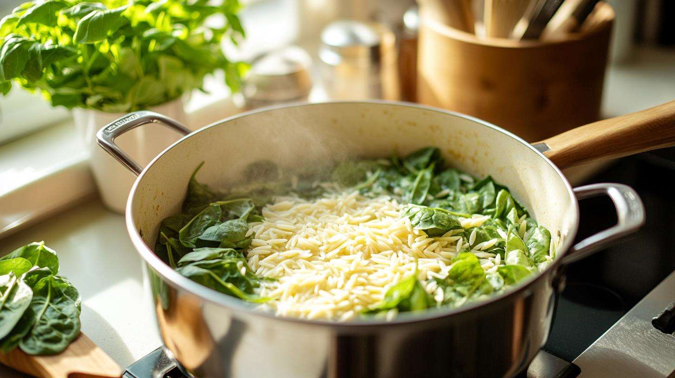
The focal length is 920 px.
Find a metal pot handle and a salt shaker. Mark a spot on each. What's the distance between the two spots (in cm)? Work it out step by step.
Metal pot handle: at (127, 125), depth ≈ 62.2 cm
Salt shaker: at (358, 60), depth ≈ 85.8 cm
Offset across the image ≈ 17.9 cm
Depth offset = 85.8 - 62.2 = 23.6 cm
Total distance = √(offset across the image² + depth offset²) = √(17.9² + 23.6²) = 29.6 cm
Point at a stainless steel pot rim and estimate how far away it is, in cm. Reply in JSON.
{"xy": [358, 323], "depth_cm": 48.4}
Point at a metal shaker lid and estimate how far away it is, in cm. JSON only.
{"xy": [279, 75], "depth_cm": 82.4}
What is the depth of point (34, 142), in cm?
82.6
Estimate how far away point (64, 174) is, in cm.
75.6
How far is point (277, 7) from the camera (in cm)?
106.4
